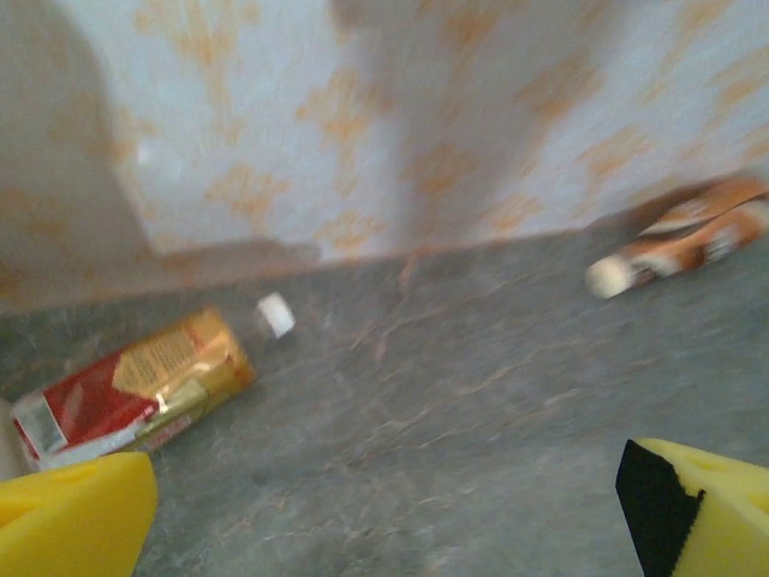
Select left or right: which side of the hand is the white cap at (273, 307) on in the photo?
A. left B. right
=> A
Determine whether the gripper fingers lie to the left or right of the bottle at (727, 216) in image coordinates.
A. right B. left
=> B
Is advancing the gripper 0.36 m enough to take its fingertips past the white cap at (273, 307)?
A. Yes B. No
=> A
